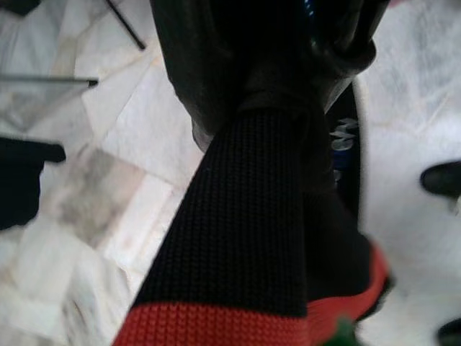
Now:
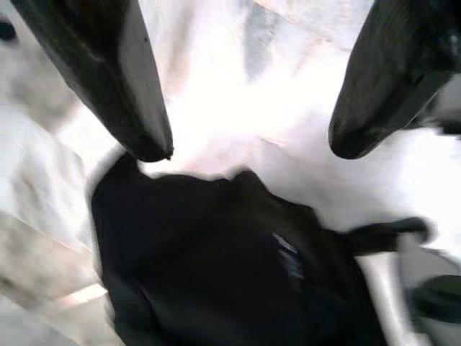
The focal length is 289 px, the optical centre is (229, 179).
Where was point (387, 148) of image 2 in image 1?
[451, 213]
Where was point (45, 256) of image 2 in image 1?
out of view
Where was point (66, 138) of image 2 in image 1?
[107, 247]
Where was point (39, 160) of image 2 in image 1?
[82, 273]
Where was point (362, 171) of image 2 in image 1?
[428, 243]
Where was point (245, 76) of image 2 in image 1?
hidden
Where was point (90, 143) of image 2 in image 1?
[130, 249]
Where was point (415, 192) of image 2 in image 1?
out of view
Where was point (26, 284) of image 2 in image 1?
out of view
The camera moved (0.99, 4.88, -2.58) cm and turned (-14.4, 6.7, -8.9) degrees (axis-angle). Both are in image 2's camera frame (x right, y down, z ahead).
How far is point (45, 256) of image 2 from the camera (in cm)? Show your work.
Match in image 1: out of view, so can't triangulate
Depth ~ 95.2 cm
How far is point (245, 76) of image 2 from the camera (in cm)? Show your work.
Match in image 1: hidden, so can't triangulate
Depth ~ 72.7 cm
